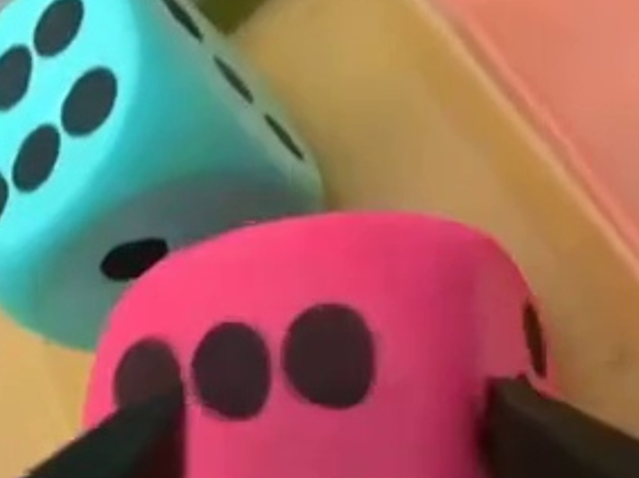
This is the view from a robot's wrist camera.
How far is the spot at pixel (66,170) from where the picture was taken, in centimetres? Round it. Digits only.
16
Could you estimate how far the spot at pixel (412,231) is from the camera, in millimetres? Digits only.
122
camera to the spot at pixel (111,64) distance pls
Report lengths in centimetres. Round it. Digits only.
16
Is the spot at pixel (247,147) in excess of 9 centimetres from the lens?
Yes
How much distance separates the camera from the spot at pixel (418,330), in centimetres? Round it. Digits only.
11
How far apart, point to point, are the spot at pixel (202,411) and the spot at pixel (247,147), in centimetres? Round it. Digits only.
7
